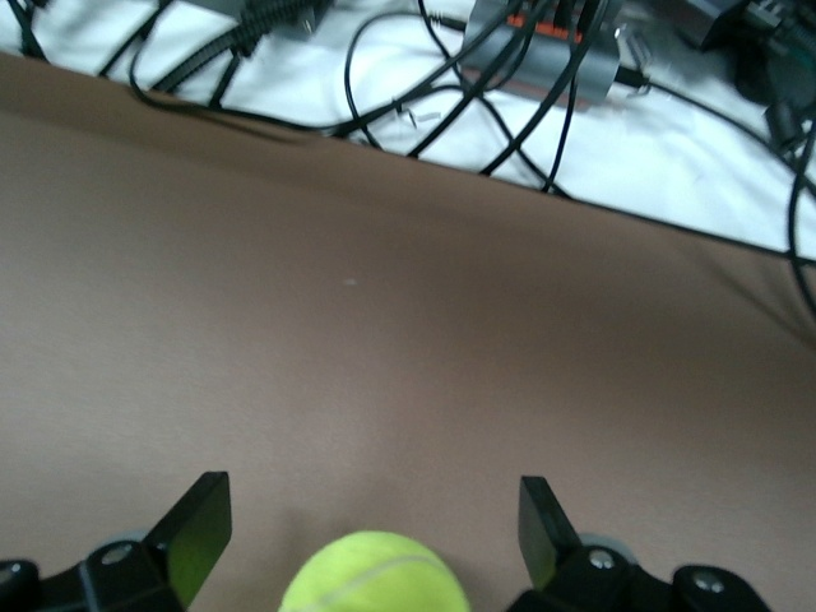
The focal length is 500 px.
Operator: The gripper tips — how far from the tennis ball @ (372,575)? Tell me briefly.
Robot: Estimated at 2.6 centimeters.
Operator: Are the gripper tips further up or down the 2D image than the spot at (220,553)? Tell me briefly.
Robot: The gripper tips are further up in the 2D image.
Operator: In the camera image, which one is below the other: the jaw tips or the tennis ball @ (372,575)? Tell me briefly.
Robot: In the camera image, the tennis ball @ (372,575) is below the jaw tips.
